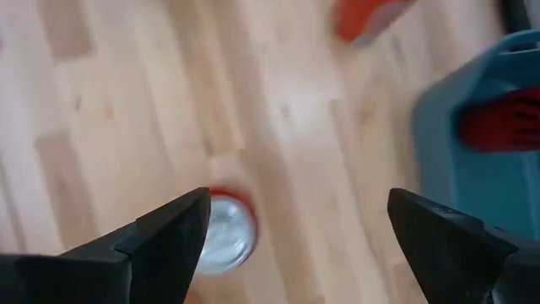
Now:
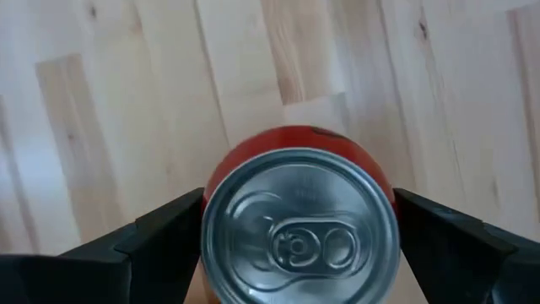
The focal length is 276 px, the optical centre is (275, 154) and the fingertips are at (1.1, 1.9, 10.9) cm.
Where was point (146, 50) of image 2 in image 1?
[116, 127]
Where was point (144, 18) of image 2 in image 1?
[116, 107]
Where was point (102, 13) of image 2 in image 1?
[84, 106]
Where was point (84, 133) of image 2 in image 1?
[71, 183]
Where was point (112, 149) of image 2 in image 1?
[92, 192]
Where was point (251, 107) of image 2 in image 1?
[187, 159]
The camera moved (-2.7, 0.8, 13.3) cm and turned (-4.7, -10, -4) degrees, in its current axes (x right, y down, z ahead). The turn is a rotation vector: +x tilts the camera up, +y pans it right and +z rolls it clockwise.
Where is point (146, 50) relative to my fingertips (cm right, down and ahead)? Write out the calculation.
Match in image 1: (116, 127)
Lens distortion: small
With the camera's turn undone = (116, 127) rotated by (4.7, 10, 4) degrees = (176, 98)
Parallax in y = 98 - 50 = 48 px
Pixels from centre = 98 - 154 = -56 px
Depth = (focal length * move down - pixels from centre * move ahead) / parallax = (276 * 0.8 - (-56) * 13.3) / 48 = (220.8 - (-744.8)) / 48 = 965.6 / 48 = 20.1 cm
Right of the camera ~ -9.5 cm
Down from the camera ~ -7.7 cm
Offset = (right, down, depth) - fingertips = (-9.5, -7.7, 20.1) - (1.1, 1.9, 10.9) = (-10.6, -9.6, 9.2) cm
Between the fingers? no
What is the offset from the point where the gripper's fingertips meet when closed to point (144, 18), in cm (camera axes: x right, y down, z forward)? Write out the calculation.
Match in image 1: (116, 107)
Lens distortion: small
With the camera's turn undone = (116, 107) rotated by (4.7, 10, 4) degrees = (177, 79)
Parallax in y = 79 - 18 = 61 px
Pixels from centre = 79 - 154 = -75 px
Depth = (focal length * move down - pixels from centre * move ahead) / parallax = (276 * 0.8 - (-75) * 13.3) / 61 = (220.8 - (-997.5)) / 61 = 1218.3 / 61 = 20.0 cm
Right of the camera ~ -9.6 cm
Down from the camera ~ -10.0 cm
Offset = (right, down, depth) - fingertips = (-9.6, -10.0, 20.0) - (1.1, 1.9, 10.9) = (-10.7, -11.9, 9.1) cm
Between the fingers? no
